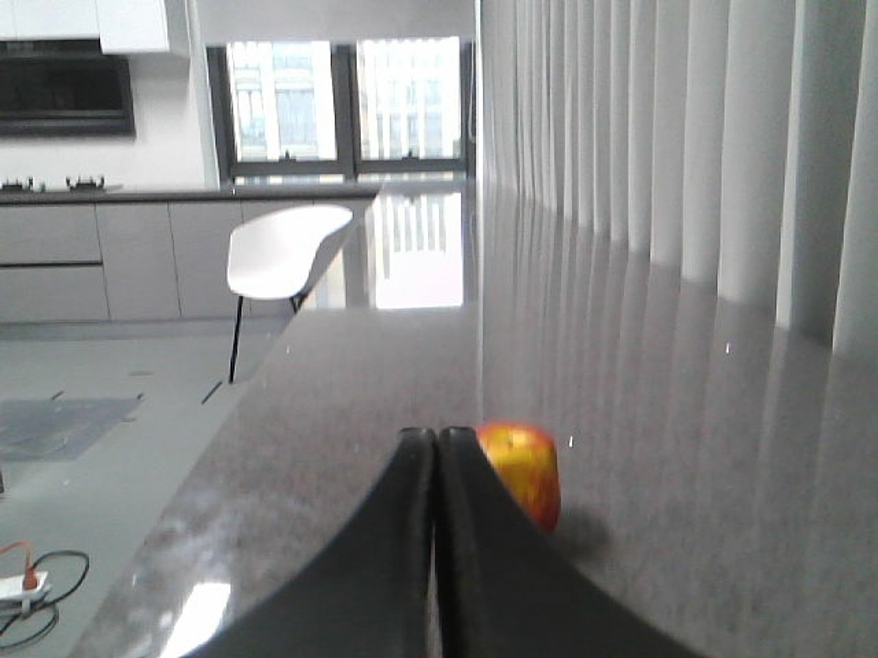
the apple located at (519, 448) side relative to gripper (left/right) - right
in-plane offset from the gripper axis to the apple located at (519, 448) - right by 0.051 m, down by 0.150 m
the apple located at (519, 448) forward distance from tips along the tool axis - 0.241 m
